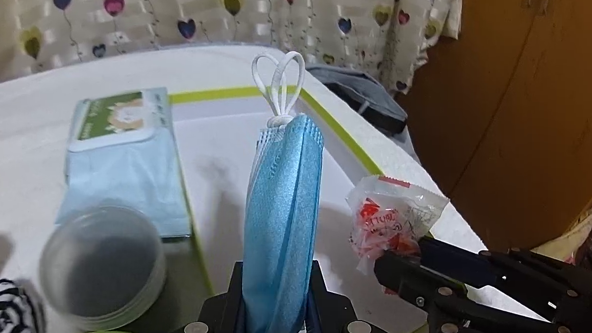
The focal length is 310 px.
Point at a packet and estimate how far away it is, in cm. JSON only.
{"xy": [389, 222], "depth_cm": 16.1}
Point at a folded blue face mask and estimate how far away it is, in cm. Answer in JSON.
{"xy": [282, 232], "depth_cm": 9.6}
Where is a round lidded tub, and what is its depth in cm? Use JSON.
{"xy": [103, 271], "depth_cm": 12.6}
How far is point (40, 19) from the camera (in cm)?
40.7
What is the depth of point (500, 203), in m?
0.762
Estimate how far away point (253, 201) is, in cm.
10.2
